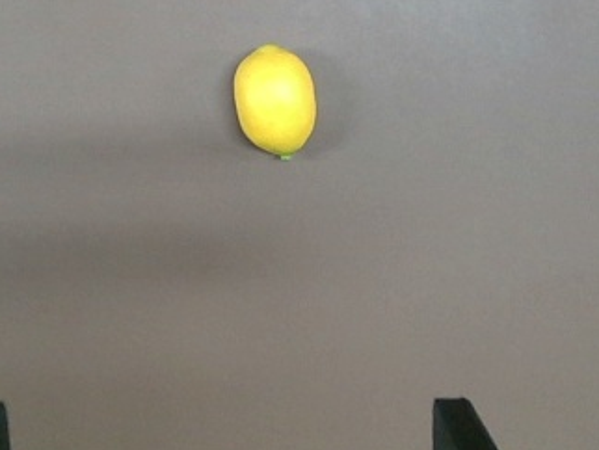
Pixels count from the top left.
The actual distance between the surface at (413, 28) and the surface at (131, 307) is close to 33.8 cm.
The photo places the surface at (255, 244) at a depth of 62.0 cm.
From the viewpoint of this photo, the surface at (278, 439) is 66.1 cm away.
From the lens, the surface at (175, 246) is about 62.1 cm away.
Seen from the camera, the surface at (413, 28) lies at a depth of 57.6 cm.
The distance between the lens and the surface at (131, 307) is 63.4 cm.
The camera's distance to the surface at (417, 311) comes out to 63.2 cm.
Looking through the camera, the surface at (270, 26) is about 57.6 cm away.
